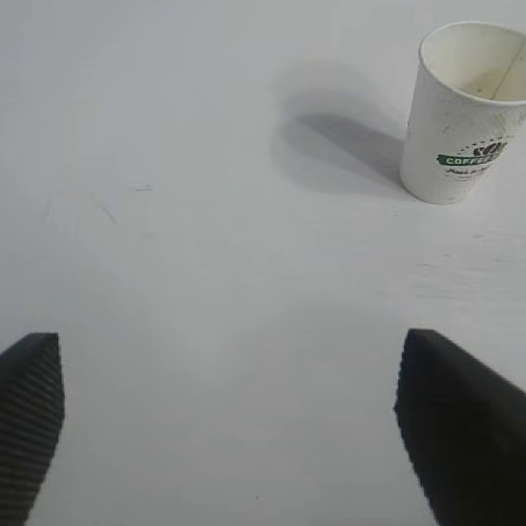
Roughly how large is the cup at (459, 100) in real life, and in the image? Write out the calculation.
Actual size ≈ 12.5 cm
Edges: (401, 172), (516, 31)
Size in the image = sqrt((516 - 401)^2 + (172 - 31)^2) = 182 px
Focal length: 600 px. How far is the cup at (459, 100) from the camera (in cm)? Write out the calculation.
Distance = focal length * actual size / size in the image = 600 * 12.5 / 182 = 41.2 cm
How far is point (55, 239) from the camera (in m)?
0.44
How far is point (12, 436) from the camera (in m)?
0.10
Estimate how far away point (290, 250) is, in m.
0.44
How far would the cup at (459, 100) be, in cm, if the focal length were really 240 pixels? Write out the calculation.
Distance = focal length * actual size / size in the image = 240 * 12.5 / 182 = 16.5 cm
